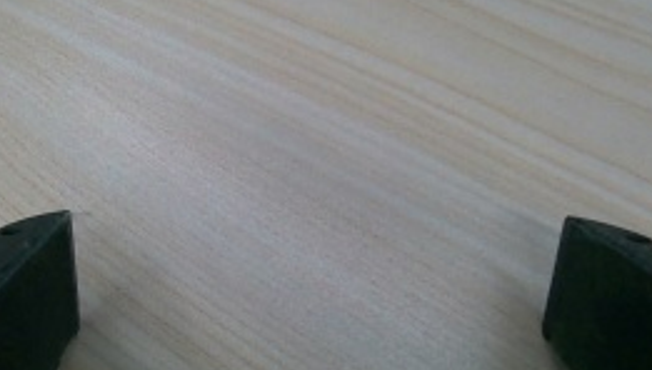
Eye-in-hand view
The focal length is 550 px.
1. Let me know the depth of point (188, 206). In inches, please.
It's about 4.3 inches away.
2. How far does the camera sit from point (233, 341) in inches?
Somewhere near 3.8 inches.
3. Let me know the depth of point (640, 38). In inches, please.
Estimated at 5.7 inches.
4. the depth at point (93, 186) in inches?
I'd say 4.3 inches.
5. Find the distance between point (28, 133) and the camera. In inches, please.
Somewhere near 4.4 inches.
